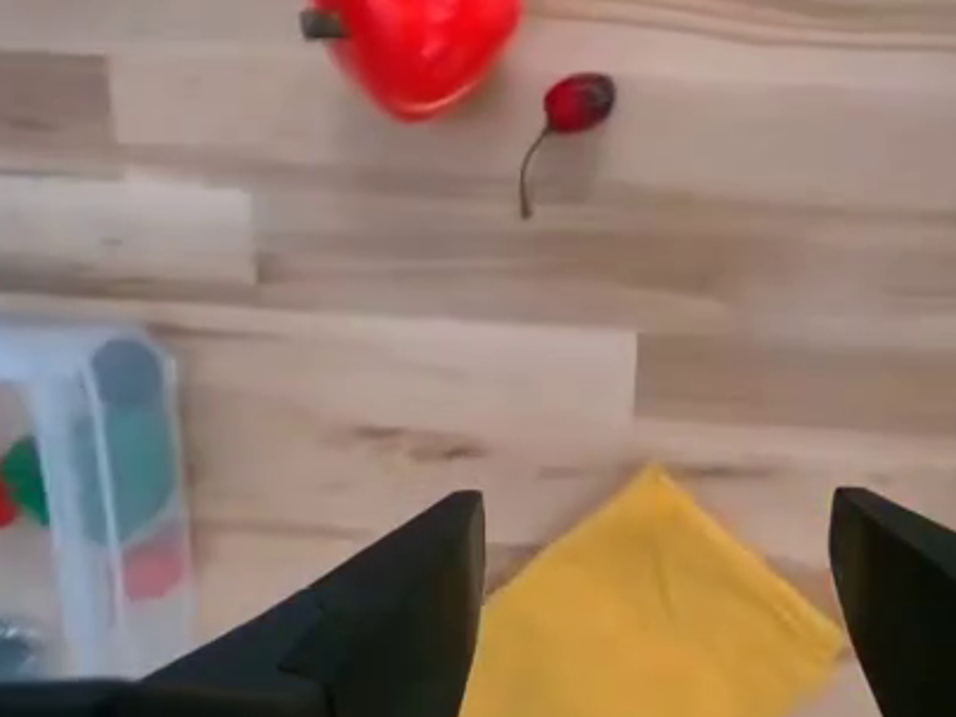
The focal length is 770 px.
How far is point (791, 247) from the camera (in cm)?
27.6
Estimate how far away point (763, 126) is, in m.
0.270
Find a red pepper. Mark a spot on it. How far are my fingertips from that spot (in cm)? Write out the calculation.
Where the fingertips would meet: pixel (667, 523), depth ≈ 10.9 cm
Red pepper: pixel (415, 20), depth ≈ 21.5 cm
Forward = object depth - fingertip depth = 21.5 - 10.9 = 10.6 cm
Right of the fingertips ≈ -6.0 cm
Down from the fingertips ≈ -12.3 cm
Straight-line distance = sqrt(forward^2 + right^2 + down^2) = sqrt(10.6^2 + (-6.0)^2 + (-12.3)^2) = 17.3 cm
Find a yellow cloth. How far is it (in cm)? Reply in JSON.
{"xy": [656, 649], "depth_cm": 30.5}
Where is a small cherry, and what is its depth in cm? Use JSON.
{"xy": [583, 95], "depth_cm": 25.0}
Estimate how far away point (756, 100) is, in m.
0.268
